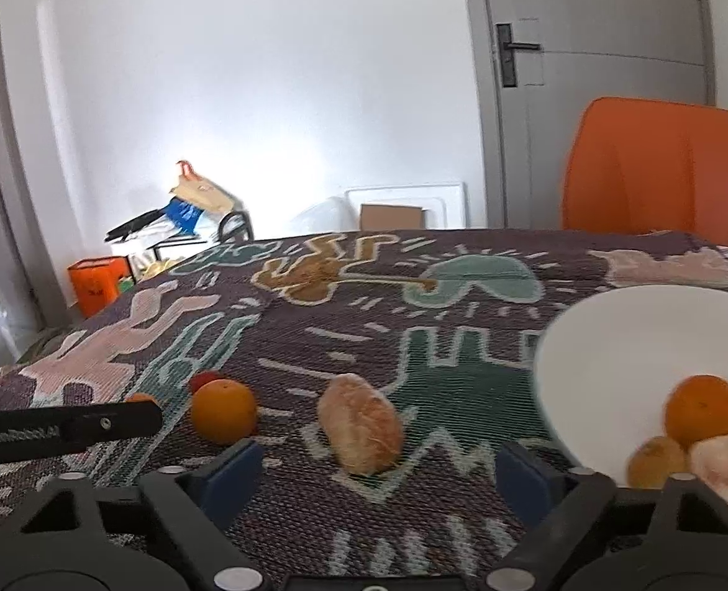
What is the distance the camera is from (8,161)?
76.66 inches

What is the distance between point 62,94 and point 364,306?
101.24 inches

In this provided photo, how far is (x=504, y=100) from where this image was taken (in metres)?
1.45

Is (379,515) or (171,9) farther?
(171,9)

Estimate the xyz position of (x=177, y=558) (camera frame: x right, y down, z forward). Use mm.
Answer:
(-30, 40, 60)

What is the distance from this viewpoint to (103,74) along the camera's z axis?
6.111ft

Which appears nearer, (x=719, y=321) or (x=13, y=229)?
(x=719, y=321)

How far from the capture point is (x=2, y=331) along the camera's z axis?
8.485 ft

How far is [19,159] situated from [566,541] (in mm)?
2888

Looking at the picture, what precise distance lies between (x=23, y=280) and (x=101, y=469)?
2841 mm

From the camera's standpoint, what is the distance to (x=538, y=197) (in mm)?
1559

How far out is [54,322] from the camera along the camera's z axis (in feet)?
7.94

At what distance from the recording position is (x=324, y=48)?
1567mm

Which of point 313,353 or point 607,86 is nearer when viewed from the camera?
point 313,353

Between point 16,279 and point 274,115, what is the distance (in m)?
1.97

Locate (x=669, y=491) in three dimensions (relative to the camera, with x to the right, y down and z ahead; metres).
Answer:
(0.061, 0.038, 0.071)

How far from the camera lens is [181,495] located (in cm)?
7.8

